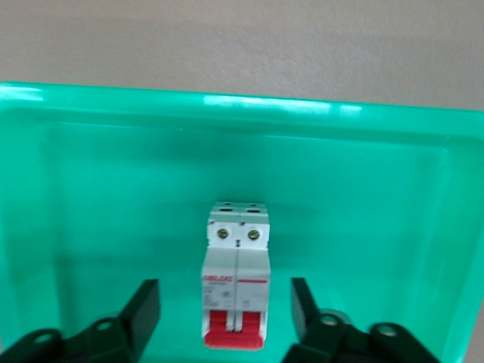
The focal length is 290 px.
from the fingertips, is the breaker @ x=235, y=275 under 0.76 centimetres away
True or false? False
